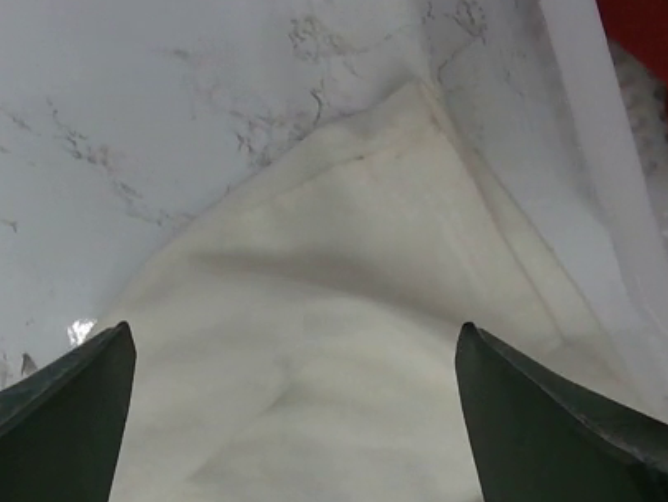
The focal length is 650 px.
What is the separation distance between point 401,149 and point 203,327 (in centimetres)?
11.4

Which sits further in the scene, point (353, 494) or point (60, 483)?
point (353, 494)

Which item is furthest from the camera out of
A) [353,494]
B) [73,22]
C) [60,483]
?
[353,494]

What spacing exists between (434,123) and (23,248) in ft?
0.60

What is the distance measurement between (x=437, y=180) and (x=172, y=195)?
113 millimetres

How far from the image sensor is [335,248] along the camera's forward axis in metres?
0.28

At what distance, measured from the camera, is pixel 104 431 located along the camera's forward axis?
0.409ft

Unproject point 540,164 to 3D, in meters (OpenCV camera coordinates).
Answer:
(0.088, -0.037, 0.281)

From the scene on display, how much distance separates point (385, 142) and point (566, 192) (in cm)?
8.2

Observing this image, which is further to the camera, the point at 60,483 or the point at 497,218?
the point at 497,218

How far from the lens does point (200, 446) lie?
0.926ft

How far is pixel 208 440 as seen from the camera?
28.2cm

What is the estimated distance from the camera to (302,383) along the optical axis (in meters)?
0.28

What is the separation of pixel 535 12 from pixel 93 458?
0.25 m

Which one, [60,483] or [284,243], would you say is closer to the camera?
[60,483]

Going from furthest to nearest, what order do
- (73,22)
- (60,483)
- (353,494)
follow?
(353,494) > (73,22) > (60,483)

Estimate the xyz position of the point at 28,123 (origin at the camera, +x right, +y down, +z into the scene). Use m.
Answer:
(-0.128, -0.054, 0.264)

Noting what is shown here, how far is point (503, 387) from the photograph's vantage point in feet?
0.38

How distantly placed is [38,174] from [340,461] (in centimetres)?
18.1

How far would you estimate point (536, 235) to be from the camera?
11.18 inches

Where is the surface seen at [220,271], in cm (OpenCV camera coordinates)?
(-4.9, 0.9, 27.5)

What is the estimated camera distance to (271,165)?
0.27 m

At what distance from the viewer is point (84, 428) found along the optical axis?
113mm
